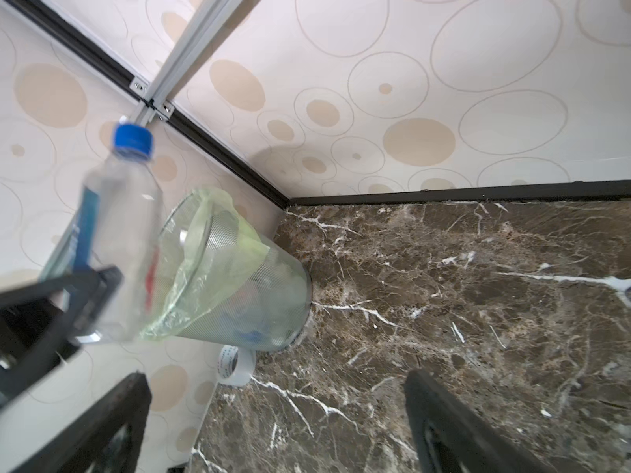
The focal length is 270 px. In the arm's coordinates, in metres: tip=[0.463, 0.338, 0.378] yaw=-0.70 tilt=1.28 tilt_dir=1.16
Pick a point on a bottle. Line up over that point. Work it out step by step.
Bottle: at (118, 227)
Where the gripper would land: (498, 439)
Error right in the picture ≈ -0.127 m
Error up in the picture ≈ 0.118 m
Picture right, in the arm's axes = (cos(yaw), sin(yaw)) = (cos(-0.70), sin(-0.70)) = (0.765, -0.644)
Picture up, in the arm's axes = (-sin(yaw), cos(yaw)) = (0.644, 0.765)
Move = error right × picture right + error up × picture up = -0.127 × (0.765, -0.644) + 0.118 × (0.644, 0.765) = (-0.021, 0.172) m
Goal = tip + move = (0.463, 0.338) + (-0.021, 0.172) = (0.442, 0.510) m
Distance to move = √((-0.021)² + 0.172²) = 0.173 m
Lined up already (within 0.02 m)? 0.173 ≥ 0.02, so no
